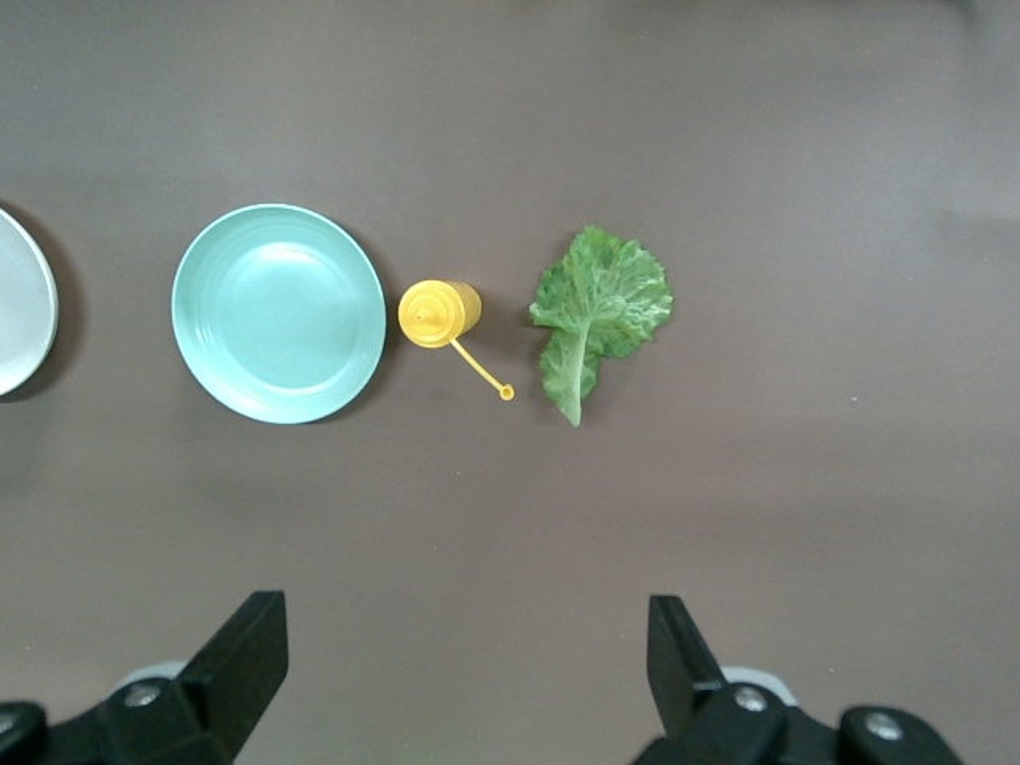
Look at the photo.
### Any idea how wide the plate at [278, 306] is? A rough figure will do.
196 millimeters

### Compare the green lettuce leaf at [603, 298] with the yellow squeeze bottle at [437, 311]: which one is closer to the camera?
the yellow squeeze bottle

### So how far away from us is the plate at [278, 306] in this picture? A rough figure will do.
577 millimeters

